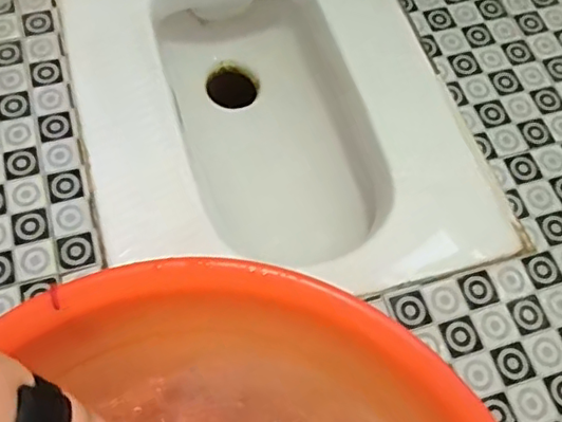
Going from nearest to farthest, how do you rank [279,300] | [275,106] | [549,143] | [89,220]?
1. [279,300]
2. [89,220]
3. [549,143]
4. [275,106]

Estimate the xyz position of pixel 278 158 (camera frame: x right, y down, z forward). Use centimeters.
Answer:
(-0.4, -7.4, 84.4)

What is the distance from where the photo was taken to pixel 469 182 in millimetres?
668

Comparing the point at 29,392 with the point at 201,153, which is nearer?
the point at 29,392

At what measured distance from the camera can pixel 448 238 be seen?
0.64 m

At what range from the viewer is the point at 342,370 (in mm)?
502

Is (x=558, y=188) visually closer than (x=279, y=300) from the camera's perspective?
No

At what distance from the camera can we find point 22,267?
59.6cm

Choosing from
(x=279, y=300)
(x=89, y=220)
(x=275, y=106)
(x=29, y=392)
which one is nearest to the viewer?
(x=29, y=392)

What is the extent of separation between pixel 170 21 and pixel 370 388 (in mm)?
598

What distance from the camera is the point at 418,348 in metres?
0.47

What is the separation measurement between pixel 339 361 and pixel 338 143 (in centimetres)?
35.3

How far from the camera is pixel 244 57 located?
90.1 cm

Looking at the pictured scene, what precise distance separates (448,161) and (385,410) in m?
0.30

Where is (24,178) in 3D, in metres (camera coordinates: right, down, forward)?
(-0.273, -0.035, 0.637)

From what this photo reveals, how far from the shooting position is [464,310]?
2.016 ft

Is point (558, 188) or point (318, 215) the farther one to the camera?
point (318, 215)

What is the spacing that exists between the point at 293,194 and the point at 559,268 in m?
0.33

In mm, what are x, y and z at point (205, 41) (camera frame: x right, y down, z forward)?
(-113, -253, 888)

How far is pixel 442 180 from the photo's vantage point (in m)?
0.66

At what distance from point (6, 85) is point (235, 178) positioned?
0.32 metres

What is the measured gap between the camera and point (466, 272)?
0.63m

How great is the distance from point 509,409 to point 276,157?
1.417 ft
